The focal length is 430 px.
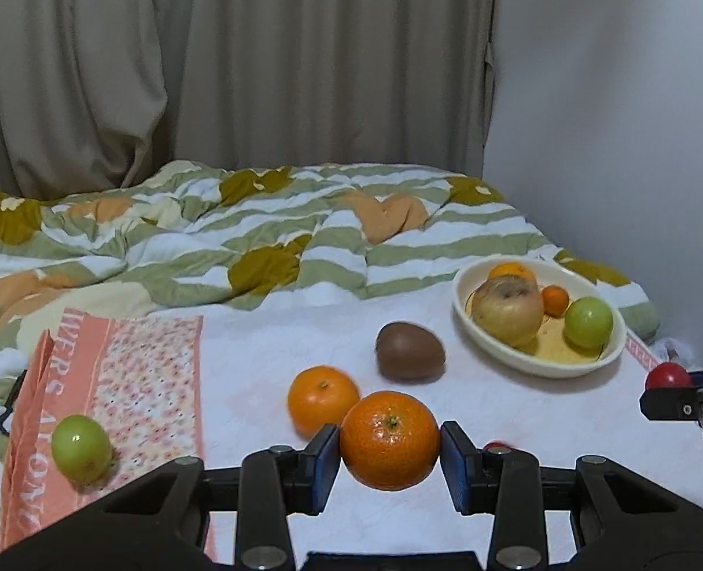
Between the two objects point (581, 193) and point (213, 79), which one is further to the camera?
point (213, 79)

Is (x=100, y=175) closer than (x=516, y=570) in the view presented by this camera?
No

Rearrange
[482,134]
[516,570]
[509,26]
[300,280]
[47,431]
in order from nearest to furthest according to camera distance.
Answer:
[516,570]
[47,431]
[300,280]
[509,26]
[482,134]

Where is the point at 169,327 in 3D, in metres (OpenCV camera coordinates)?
(-0.206, 0.043, 0.458)

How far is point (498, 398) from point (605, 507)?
314mm

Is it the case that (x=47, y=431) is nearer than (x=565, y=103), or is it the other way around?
(x=47, y=431)

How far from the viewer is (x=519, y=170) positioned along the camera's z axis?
1.34m

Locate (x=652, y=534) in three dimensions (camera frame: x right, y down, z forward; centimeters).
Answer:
(5.2, 4.2, 5.2)

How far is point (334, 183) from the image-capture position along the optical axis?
1197 mm

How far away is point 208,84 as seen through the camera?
49.29 inches

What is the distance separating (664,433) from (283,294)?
620 millimetres

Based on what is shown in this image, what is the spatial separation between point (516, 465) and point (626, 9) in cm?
118.6

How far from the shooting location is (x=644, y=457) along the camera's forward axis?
0.985ft

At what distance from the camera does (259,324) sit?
1.472 feet

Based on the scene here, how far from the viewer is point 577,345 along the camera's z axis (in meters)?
0.41

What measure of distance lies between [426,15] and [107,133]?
3.693 ft

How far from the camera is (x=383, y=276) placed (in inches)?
34.98

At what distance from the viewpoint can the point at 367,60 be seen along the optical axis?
4.440 ft

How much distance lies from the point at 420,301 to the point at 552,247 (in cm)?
60.7

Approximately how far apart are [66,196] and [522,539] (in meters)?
1.54

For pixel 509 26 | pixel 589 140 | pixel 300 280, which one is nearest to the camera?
pixel 300 280

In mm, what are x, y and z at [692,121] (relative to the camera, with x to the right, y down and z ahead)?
(724, -390, 674)

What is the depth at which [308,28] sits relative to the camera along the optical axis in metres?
1.24
